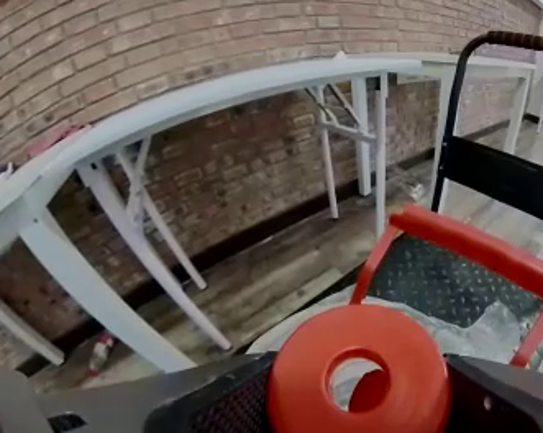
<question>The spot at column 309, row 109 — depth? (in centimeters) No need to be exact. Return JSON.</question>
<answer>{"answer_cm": 108}</answer>
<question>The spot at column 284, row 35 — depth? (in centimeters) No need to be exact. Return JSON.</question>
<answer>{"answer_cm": 90}</answer>
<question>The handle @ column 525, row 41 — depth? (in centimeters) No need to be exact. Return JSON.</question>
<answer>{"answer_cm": 31}</answer>
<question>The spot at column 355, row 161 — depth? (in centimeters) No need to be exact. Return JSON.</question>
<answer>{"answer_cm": 130}</answer>
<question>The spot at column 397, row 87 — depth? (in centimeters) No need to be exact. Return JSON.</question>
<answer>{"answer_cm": 118}</answer>
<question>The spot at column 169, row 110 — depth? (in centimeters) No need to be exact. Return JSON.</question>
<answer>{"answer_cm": 39}</answer>
